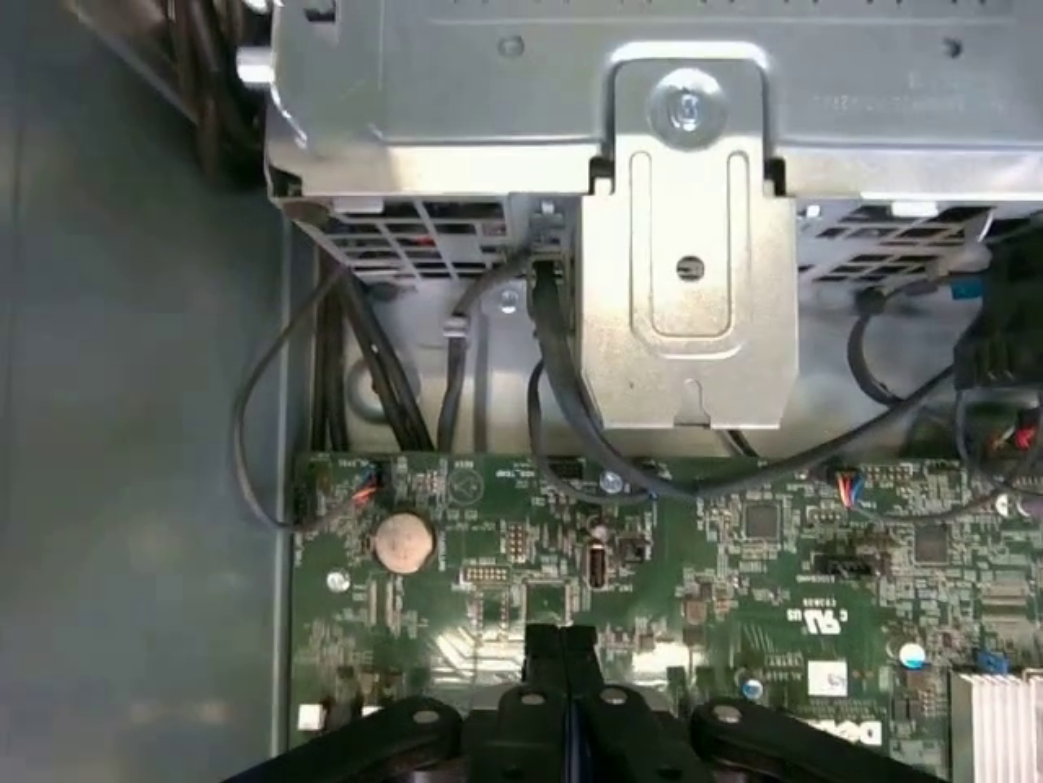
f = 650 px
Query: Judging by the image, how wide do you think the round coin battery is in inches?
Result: 0.9 inches.
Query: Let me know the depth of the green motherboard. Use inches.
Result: 8.7 inches.
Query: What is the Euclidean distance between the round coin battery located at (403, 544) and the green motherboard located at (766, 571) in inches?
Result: 4.9 inches.
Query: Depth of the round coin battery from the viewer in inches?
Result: 8.6 inches.
